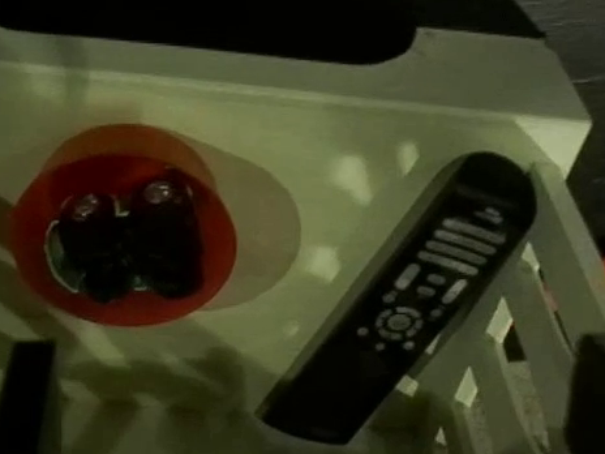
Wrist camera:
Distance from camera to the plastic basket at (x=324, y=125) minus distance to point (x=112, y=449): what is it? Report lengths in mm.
-100 mm.
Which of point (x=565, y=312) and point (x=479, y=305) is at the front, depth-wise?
Point (x=565, y=312).
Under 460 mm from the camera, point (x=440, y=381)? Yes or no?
No.
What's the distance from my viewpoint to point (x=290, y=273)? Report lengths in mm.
579 mm.
